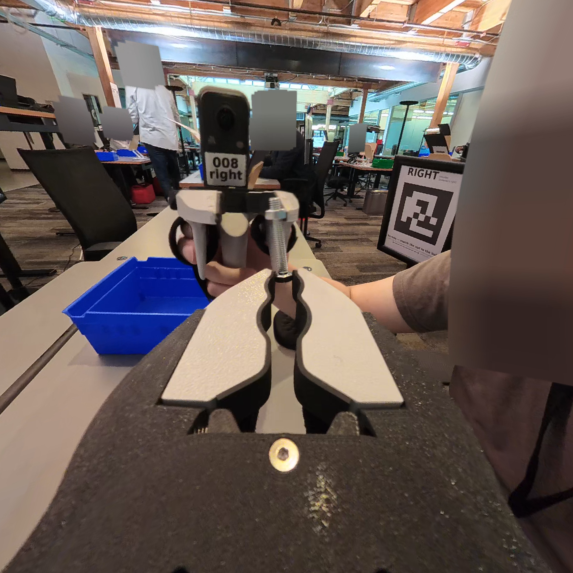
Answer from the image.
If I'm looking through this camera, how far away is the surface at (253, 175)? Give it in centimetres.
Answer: 127.0 centimetres.
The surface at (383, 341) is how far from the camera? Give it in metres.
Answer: 0.083 metres.
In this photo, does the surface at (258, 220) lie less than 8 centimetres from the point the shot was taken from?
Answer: No.
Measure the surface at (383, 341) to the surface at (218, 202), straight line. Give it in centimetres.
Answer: 9.8 centimetres.
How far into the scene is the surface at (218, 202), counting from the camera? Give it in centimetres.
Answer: 12.0 centimetres.
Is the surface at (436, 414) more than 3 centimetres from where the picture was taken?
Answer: Yes.
